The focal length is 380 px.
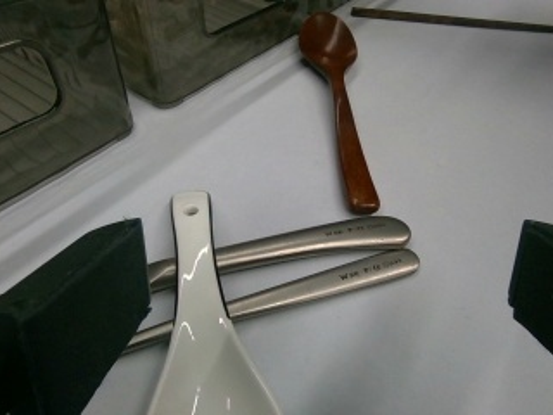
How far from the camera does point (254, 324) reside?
0.464 ft

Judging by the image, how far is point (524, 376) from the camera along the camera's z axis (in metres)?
0.135

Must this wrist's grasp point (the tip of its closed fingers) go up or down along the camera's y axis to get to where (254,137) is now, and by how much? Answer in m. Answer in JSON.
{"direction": "up", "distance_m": 0.047}

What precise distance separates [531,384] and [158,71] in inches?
8.69

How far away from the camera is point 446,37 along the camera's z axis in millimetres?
318

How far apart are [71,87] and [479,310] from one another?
7.73 inches

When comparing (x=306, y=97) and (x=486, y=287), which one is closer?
(x=486, y=287)

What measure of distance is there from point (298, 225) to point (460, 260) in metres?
0.076

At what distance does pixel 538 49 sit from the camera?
1.035 feet

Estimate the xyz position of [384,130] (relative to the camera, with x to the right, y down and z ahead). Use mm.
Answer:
(66, -47, 225)

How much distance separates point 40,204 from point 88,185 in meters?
0.021

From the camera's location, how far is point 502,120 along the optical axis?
0.242 m

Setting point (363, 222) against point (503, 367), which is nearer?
point (503, 367)

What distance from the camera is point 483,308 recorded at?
0.152m

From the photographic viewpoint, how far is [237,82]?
0.807ft

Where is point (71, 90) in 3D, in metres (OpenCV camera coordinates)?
(-0.088, -0.050, 0.165)

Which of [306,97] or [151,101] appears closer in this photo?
[151,101]

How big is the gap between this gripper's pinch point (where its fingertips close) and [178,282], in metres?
0.059

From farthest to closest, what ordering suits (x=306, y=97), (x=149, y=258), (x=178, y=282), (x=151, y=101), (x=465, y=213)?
(x=306, y=97) > (x=151, y=101) > (x=465, y=213) > (x=149, y=258) > (x=178, y=282)

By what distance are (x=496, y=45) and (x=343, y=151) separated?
223 millimetres

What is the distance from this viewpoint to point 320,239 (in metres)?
0.161

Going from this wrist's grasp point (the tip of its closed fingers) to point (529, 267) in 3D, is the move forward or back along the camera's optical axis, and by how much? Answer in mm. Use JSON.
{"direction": "back", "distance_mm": 38}

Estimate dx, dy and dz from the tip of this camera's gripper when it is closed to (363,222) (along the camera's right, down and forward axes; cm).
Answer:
(2.4, -0.1, 5.5)

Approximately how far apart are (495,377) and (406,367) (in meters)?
0.034

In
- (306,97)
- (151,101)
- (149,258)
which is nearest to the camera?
(149,258)

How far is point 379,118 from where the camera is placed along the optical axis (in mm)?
232

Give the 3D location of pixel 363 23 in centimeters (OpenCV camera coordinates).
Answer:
(7.6, -16.0, 32.2)
